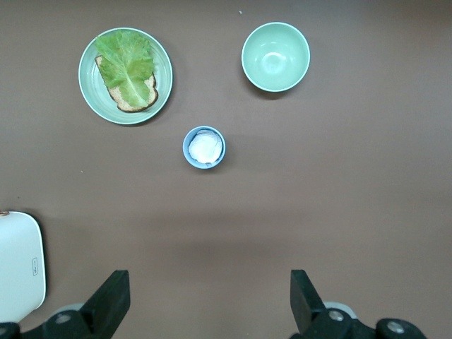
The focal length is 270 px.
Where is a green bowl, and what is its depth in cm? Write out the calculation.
Pixel: (275, 52)
Edge pixels: (275, 22), (275, 91)
Span in the image = 91 - 22 = 69 px
True span ≈ 13.3 cm
Distance from the camera = focal length × true span / span in the image = 270 × 13.3 / 69 = 52.0 cm
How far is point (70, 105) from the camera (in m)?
0.605
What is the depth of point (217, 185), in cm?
61.6
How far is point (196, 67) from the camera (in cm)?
59.5
